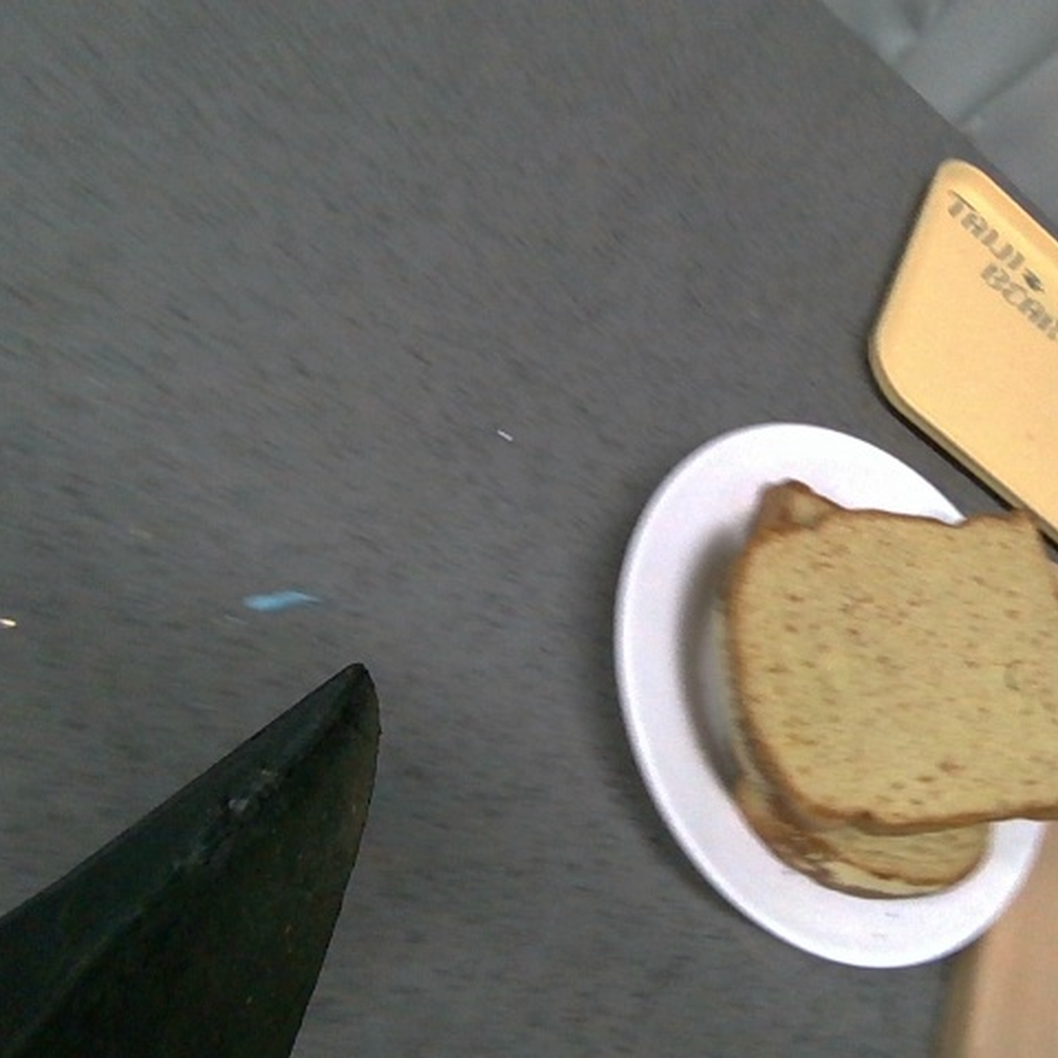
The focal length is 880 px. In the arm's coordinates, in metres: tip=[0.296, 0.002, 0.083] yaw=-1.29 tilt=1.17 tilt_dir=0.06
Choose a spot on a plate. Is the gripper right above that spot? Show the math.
Plate: pixel (691, 530)
Where the gripper would land: (360, 947)
Error right in the image ≈ 0.082 m
Error up in the image ≈ 0.141 m
Image right, in the arm's axes = (cos(yaw), sin(yaw)) = (cos(-1.29), sin(-1.29)) = (0.277, -0.961)
Image up, in the arm's axes = (-sin(yaw), cos(yaw)) = (0.961, 0.277)
Move = error right × image right + error up × image up = 0.082 × (0.277, -0.961) + 0.141 × (0.961, 0.277) = (0.158, -0.040) m
Target = tip + move = (0.296, 0.002) + (0.158, -0.040) = (0.454, -0.038) m
Length of the move = √(0.158² + (-0.040)²) = 0.163 m
Lined up (within 0.02 m)? 0.163 ≥ 0.02, so no
